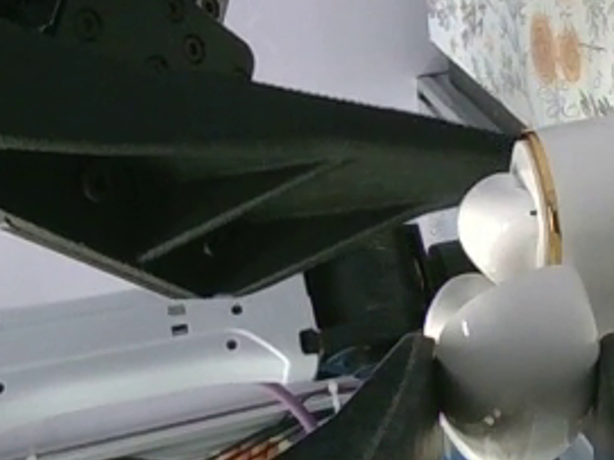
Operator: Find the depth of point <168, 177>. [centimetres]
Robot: About 18.9 cm.
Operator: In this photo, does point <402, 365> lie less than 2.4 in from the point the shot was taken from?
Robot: No.
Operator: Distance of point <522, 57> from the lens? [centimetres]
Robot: About 56.5 cm.
